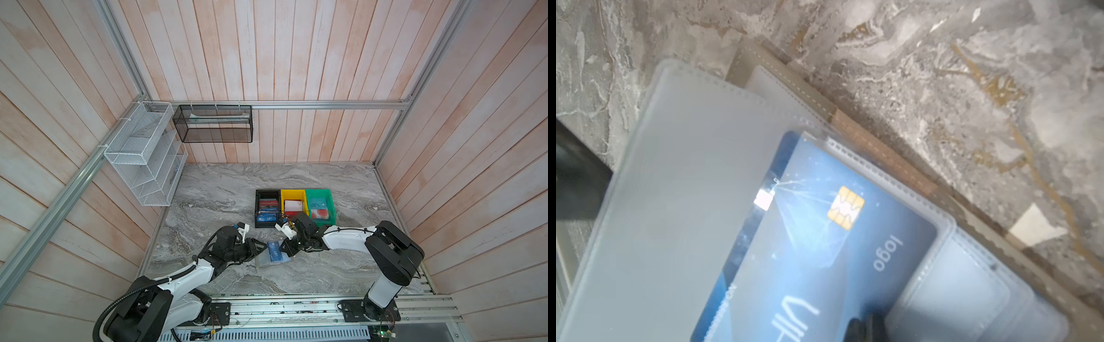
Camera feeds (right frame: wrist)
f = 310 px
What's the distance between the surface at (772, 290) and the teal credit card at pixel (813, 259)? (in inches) ~0.7 in
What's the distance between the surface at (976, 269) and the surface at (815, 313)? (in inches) ~2.0 in
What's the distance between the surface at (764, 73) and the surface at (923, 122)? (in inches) ~2.7 in
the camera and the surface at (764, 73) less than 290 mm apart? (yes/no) yes
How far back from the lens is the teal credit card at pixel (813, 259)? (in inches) ~4.0 in
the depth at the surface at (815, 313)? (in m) ~0.102 m
